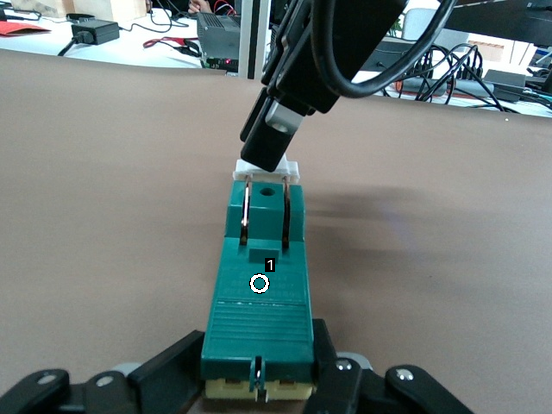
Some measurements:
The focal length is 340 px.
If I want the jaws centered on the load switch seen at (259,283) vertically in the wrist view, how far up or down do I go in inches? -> 1.2 up
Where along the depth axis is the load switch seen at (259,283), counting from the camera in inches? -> 5.8
